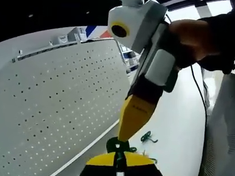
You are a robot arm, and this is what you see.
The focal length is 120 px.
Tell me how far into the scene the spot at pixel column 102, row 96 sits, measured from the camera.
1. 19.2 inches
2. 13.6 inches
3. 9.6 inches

1

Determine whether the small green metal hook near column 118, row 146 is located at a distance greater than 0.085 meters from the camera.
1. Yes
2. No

1

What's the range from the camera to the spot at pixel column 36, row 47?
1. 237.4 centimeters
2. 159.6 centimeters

1

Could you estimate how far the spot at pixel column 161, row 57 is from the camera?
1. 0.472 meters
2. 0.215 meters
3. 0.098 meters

3

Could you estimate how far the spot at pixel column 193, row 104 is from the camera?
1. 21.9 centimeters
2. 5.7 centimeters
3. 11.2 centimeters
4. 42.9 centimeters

4

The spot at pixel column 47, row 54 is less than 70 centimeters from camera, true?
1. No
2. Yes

2

